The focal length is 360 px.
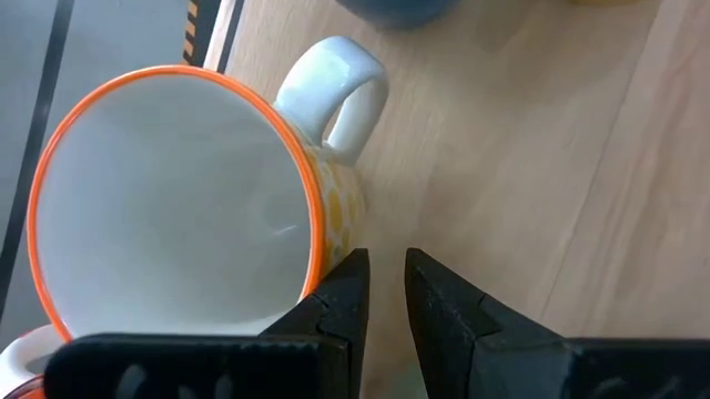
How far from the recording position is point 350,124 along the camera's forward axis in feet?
0.440

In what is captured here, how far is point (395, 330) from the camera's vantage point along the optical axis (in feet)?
0.593

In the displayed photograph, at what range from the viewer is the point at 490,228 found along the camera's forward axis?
17.1 centimetres

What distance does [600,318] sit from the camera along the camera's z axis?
20.3cm

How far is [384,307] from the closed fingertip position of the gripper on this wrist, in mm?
80

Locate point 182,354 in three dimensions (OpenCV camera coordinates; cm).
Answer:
(-1.7, 1.4, 3.4)

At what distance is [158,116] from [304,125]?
0.041 metres

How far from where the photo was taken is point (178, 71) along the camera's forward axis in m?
0.086

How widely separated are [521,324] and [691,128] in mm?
207

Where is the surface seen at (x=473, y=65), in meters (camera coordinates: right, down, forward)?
(0.055, -0.065, 0.171)

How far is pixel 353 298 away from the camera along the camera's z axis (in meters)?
0.072

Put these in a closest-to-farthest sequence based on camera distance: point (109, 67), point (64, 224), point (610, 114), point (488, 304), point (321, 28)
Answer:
point (488, 304) < point (64, 224) < point (610, 114) < point (321, 28) < point (109, 67)

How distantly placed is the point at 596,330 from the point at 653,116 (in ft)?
0.405

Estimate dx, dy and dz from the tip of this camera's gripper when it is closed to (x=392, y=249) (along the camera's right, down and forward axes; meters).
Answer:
(0.007, 0.004, 0.071)

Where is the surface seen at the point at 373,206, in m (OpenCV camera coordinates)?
(0.008, 0.002, 0.181)

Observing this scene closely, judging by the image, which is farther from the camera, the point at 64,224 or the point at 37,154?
the point at 37,154

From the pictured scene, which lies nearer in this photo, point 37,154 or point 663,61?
point 663,61

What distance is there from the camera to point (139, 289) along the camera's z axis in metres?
0.105

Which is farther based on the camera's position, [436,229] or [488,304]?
[436,229]

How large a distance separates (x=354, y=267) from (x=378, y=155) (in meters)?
0.101

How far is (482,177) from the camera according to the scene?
0.171m

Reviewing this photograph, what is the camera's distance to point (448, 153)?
0.174 meters

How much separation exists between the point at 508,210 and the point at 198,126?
0.450ft

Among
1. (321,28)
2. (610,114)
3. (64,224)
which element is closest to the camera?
(64,224)

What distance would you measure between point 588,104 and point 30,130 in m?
1.752

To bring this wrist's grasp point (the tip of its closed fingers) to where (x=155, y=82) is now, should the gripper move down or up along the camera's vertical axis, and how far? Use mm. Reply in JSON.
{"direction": "up", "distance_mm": 49}

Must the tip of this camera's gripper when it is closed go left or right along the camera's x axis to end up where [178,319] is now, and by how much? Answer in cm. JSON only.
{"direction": "left", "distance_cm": 6.5}
